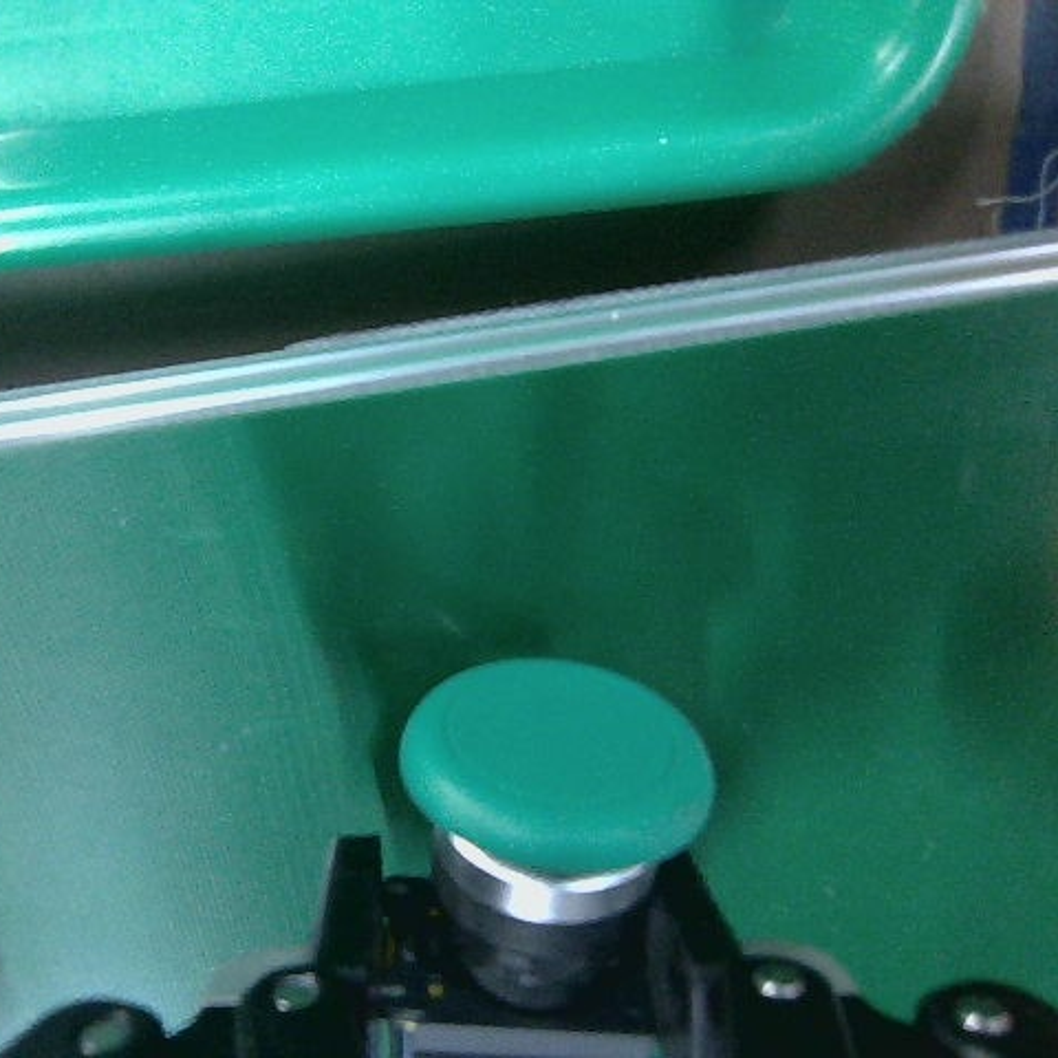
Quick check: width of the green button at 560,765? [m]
My estimate is 0.040 metres.

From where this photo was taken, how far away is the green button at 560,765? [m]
I'd say 0.134 metres.

